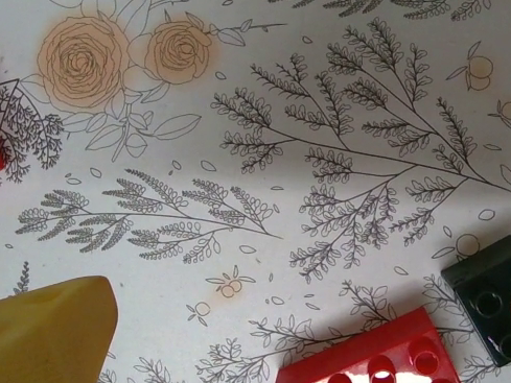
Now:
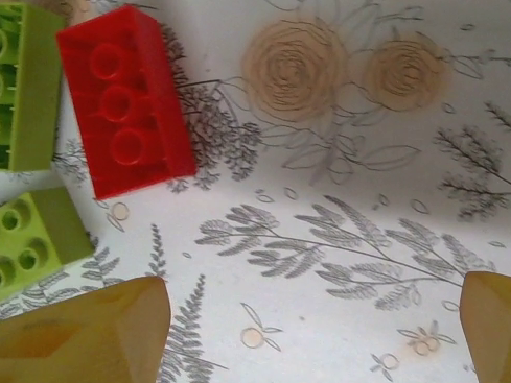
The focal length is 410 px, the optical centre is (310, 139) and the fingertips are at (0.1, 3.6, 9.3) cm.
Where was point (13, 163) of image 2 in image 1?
out of view
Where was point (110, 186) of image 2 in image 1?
out of view
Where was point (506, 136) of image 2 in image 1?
[271, 92]
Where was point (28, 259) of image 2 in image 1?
out of view
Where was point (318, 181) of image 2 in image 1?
[118, 157]
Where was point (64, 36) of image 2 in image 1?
out of view
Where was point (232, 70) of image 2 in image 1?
[28, 68]
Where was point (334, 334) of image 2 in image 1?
[152, 293]
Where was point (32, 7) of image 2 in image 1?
out of view
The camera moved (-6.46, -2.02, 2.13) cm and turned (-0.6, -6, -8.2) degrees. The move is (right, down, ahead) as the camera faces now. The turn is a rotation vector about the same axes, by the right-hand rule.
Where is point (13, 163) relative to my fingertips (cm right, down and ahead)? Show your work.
Match in image 1: out of view, so can't triangulate
Estimated depth: about 14.9 cm
Right of the camera: about -11.0 cm
Down from the camera: about 0.9 cm
From the fingertips = (right, down, depth) - fingertips = (-11.0, 0.9, 14.9) - (0.1, 3.6, 9.3) = (-11.1, -2.7, 5.6) cm
Between the fingers? no
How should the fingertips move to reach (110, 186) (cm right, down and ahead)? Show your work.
Match in image 1: out of view, so can't triangulate
Estimated depth: about 14.5 cm
Right of the camera = (x - centre x) * depth / focal length = (110 - 310) * 14.5 / 410 = -7.1 cm
Down from the camera = (y - centre y) * depth / focal length = (186 - 139) * 14.5 / 410 = 1.7 cm
From the fingertips = (right, down, depth) - fingertips = (-7.1, 1.7, 14.5) - (0.1, 3.6, 9.3) = (-7.2, -1.9, 5.2) cm
Between the fingers? no
